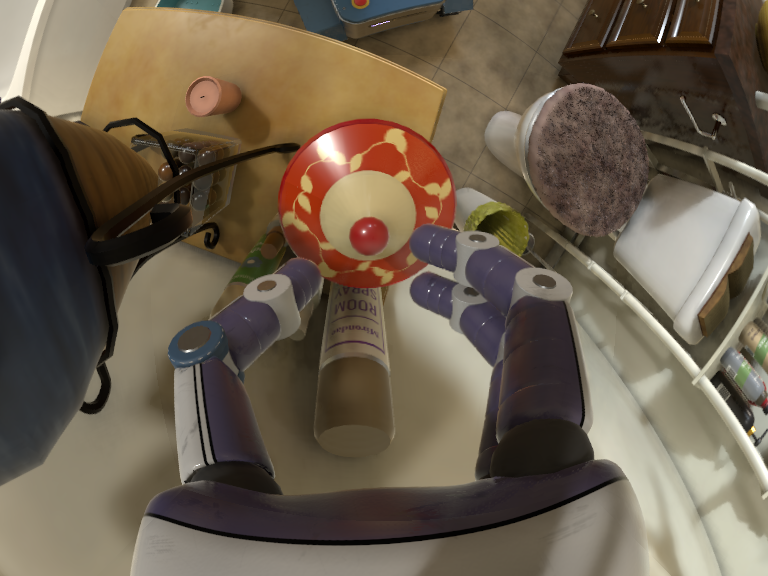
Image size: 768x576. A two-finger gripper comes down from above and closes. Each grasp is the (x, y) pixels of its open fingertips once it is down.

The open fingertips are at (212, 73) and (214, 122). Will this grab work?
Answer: Yes

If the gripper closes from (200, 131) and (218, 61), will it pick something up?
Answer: Yes

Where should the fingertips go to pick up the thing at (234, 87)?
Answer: [[210, 125], [221, 69]]

